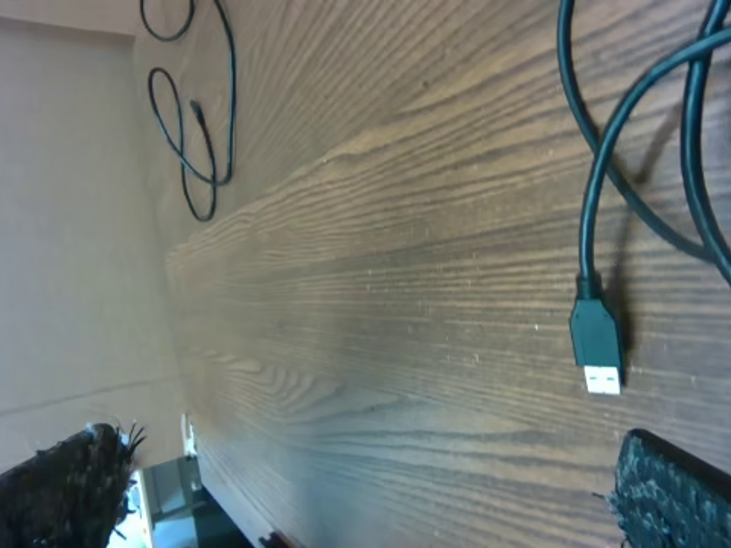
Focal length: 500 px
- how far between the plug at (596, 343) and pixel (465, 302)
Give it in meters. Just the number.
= 0.081
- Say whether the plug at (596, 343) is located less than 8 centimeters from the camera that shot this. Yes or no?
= No.
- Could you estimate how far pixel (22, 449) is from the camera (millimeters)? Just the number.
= 805
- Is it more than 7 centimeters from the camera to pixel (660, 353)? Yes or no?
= Yes.
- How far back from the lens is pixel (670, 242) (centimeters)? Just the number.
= 15.7
